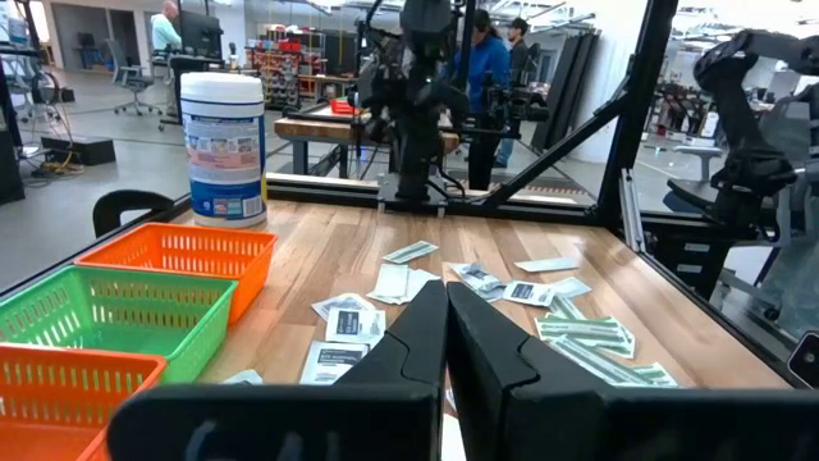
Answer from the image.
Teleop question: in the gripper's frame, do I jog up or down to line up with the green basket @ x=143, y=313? Down.
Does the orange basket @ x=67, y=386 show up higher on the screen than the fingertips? No.
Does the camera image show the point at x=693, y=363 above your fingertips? No.
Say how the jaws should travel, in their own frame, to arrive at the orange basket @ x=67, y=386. Left 0.234 m, down 0.126 m, forward 0.118 m.
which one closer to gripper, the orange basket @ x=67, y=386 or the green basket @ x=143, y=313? The orange basket.
